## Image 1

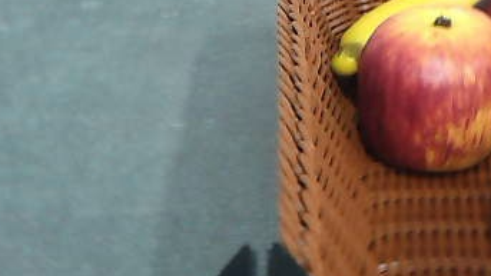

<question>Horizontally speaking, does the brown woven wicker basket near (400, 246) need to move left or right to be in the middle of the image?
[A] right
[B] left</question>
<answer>[B] left</answer>
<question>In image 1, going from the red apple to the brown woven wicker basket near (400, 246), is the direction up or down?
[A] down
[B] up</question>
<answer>[A] down</answer>
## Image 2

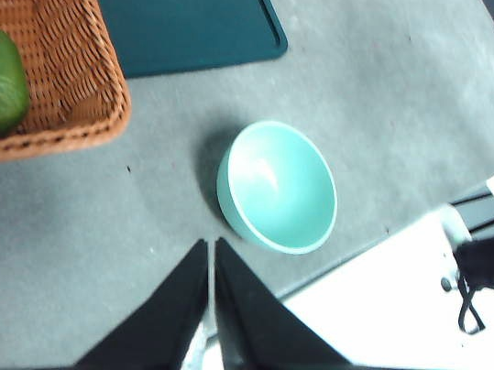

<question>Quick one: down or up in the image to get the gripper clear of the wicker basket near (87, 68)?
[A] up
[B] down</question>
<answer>[B] down</answer>
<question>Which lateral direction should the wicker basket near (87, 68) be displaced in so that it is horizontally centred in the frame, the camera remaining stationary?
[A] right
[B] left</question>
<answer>[A] right</answer>
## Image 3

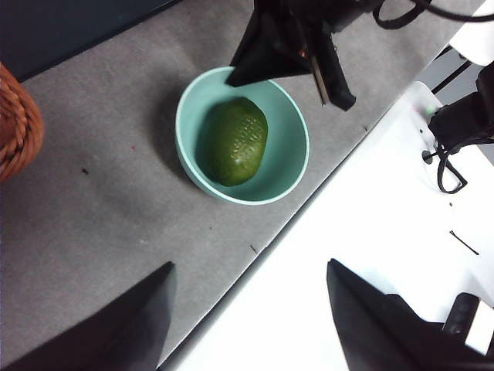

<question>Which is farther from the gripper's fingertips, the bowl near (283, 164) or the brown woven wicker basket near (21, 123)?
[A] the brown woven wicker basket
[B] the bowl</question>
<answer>[B] the bowl</answer>
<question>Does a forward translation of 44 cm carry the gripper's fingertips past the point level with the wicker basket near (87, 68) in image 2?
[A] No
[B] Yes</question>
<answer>[B] Yes</answer>
